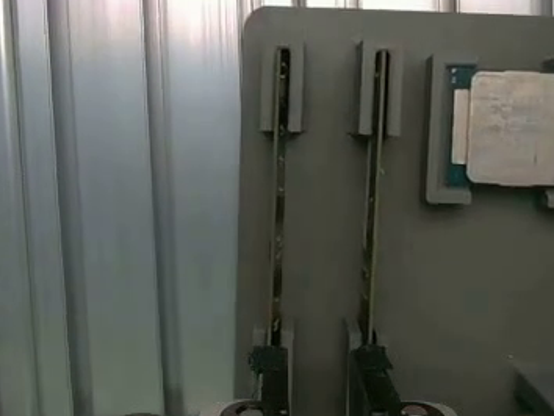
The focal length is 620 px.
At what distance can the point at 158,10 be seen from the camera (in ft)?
0.822

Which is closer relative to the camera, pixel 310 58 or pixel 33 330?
pixel 310 58

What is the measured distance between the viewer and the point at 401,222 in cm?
24.9

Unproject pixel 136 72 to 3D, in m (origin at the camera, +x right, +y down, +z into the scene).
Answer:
(-0.058, -0.056, 0.252)

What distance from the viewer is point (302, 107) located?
0.801 feet

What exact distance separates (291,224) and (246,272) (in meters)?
0.027

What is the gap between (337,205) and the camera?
249mm

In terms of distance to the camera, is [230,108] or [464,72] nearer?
[464,72]

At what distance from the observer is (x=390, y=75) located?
0.219m

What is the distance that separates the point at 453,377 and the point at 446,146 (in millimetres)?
96

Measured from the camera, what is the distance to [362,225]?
249mm

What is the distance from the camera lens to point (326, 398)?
25.7 cm

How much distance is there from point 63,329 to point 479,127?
191 mm

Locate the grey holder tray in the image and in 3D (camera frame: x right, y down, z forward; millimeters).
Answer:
(492, 307), at (88, 40, 252)

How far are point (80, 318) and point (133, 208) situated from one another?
53mm

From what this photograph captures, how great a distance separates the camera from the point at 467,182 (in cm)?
23.6

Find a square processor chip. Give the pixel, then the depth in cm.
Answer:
(517, 127), 23.0 cm

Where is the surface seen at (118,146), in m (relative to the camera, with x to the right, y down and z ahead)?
(-0.066, -0.026, 0.256)

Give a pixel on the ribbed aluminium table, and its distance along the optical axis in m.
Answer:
[22,182], 0.260 m

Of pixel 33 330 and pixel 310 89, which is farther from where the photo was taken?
pixel 33 330
